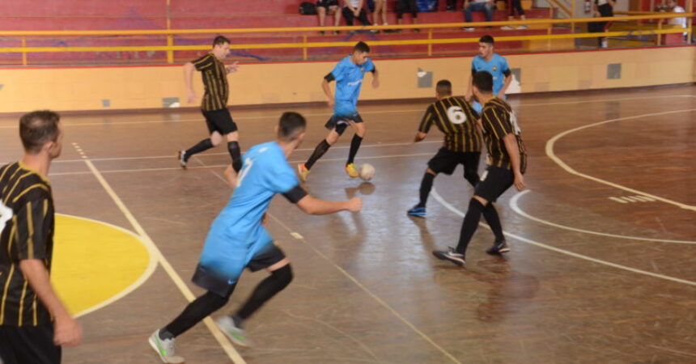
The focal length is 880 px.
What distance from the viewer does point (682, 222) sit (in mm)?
10609

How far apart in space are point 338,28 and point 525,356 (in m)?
16.9

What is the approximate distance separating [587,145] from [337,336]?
34.3ft

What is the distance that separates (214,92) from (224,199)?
7.20 feet

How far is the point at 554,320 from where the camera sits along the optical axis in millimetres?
7344

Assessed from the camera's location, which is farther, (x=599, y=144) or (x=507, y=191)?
(x=599, y=144)

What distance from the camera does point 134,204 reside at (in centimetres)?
1170

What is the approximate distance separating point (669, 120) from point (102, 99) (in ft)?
43.4

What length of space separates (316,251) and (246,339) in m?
2.72

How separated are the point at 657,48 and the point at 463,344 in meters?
21.7

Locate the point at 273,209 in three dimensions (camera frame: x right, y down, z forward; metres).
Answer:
(-0.96, 0.36, 11.44)

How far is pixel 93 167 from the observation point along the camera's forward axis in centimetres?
1445

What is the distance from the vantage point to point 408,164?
14.6 metres

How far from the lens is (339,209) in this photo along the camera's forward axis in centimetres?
604

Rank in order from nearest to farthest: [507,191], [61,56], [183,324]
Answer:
1. [183,324]
2. [507,191]
3. [61,56]

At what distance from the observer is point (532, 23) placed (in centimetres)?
2423

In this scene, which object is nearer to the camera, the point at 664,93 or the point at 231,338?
the point at 231,338

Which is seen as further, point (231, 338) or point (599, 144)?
point (599, 144)

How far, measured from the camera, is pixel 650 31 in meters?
26.5

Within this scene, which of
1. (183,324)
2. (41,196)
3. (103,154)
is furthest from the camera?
(103,154)

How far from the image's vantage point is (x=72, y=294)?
26.3 feet

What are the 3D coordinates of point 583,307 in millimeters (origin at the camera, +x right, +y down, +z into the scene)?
(2048, 1096, 7648)

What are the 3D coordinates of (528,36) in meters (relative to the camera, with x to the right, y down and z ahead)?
(5.12, -4.11, 24.84)
